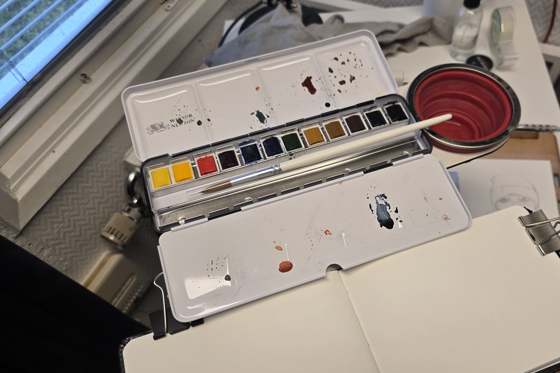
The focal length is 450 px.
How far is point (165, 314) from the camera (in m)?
0.29
